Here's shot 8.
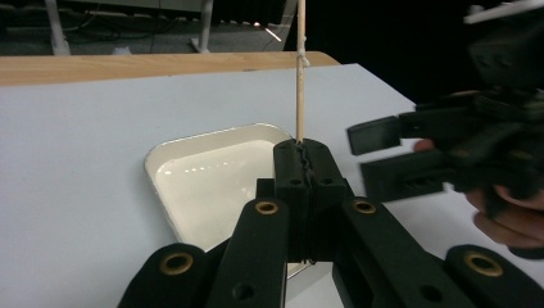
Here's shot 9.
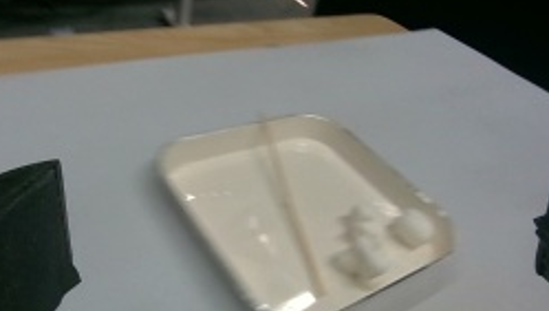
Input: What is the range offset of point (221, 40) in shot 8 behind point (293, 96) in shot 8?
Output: ~1.592 metres
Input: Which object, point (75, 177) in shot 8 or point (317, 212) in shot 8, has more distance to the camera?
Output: Point (75, 177) in shot 8
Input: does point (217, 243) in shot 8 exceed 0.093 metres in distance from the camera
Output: Yes
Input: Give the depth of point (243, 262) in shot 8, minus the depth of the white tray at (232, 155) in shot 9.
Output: -0.281 metres
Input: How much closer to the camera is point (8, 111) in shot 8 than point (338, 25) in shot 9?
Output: 0.386 metres
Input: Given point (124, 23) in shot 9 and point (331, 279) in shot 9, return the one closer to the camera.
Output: Point (331, 279) in shot 9
